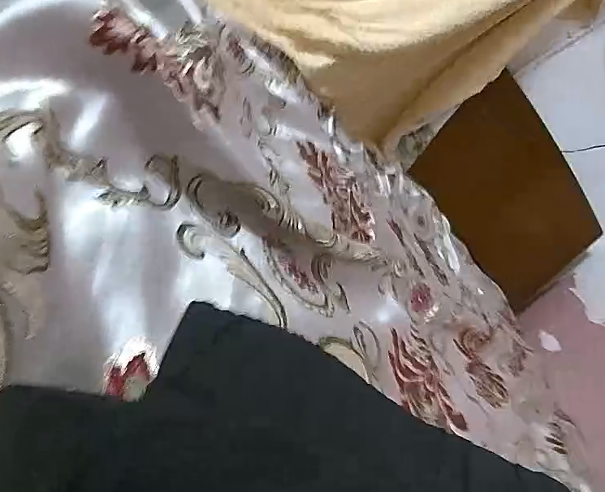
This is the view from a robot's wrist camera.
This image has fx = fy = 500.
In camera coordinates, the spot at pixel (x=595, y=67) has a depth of 146 cm.
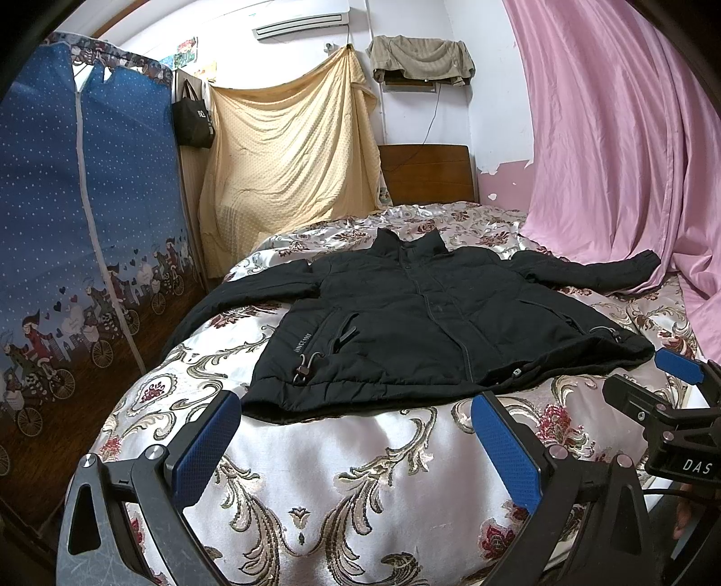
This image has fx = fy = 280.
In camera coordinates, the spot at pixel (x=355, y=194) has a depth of 172 cm.
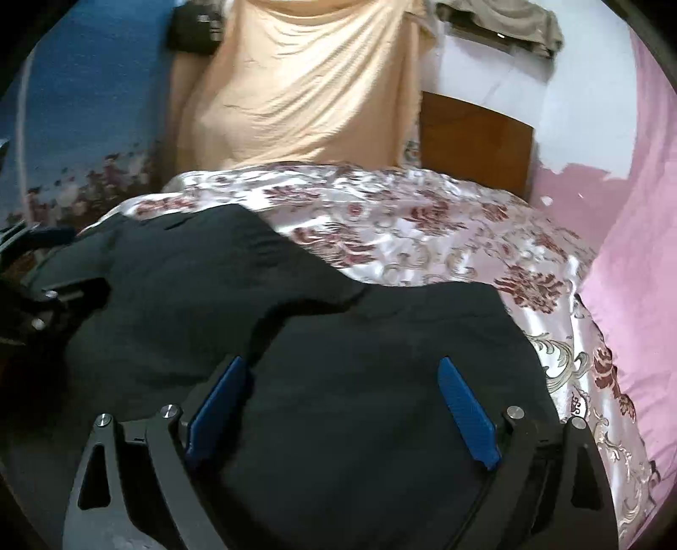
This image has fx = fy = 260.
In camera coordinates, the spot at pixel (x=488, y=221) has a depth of 65 cm.
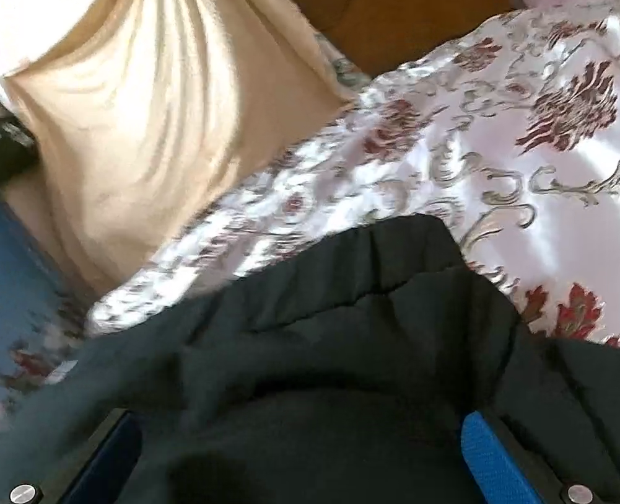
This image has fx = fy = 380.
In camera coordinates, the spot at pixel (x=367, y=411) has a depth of 13 cm.
